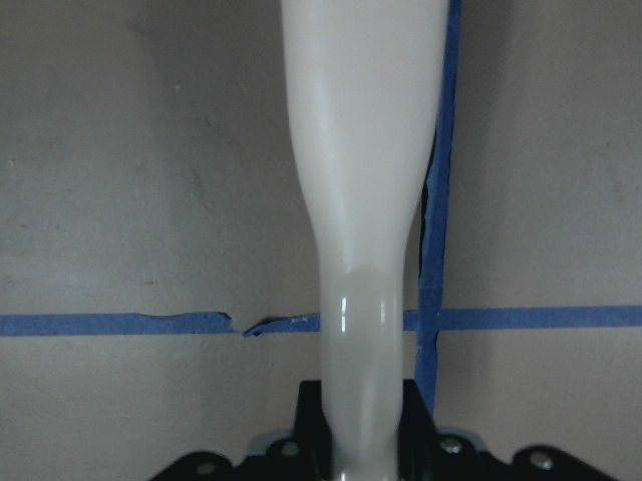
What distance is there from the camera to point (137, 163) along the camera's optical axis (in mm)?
176

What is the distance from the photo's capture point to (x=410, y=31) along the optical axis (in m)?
0.123

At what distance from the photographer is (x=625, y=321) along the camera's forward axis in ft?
0.652

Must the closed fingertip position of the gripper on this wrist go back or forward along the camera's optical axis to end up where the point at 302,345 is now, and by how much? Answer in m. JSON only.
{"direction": "forward", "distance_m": 0.040}

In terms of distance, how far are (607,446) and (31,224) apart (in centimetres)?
27.3

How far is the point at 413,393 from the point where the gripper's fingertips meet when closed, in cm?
2.5

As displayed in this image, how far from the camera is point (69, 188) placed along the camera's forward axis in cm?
17.9

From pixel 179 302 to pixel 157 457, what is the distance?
0.081 meters

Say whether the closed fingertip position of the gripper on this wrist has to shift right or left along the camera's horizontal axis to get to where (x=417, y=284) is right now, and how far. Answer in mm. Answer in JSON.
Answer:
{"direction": "right", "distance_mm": 27}

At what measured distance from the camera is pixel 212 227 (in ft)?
0.603

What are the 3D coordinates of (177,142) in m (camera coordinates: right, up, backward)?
(-0.056, 0.036, -0.174)

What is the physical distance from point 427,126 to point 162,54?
10.0cm

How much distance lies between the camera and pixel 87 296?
0.629 ft

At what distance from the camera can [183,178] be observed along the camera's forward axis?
17.8 cm

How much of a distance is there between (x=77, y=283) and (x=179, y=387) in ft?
0.204

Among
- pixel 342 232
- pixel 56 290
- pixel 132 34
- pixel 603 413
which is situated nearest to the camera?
pixel 342 232

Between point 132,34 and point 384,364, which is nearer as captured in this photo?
point 384,364

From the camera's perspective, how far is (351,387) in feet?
0.425

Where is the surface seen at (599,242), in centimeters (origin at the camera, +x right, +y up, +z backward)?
(11.1, -0.2, -18.8)

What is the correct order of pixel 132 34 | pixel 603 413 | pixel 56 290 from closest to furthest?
pixel 132 34, pixel 56 290, pixel 603 413

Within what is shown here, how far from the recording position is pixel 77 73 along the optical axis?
0.546 ft

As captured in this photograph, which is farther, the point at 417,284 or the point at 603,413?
the point at 603,413

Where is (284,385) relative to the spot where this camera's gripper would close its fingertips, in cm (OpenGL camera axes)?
(-3.0, -0.6, -4.6)

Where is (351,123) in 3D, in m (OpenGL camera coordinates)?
(0.007, 0.031, -0.125)

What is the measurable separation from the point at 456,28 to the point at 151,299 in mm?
157

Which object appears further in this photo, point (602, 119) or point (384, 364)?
point (602, 119)

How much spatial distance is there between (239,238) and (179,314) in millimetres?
43
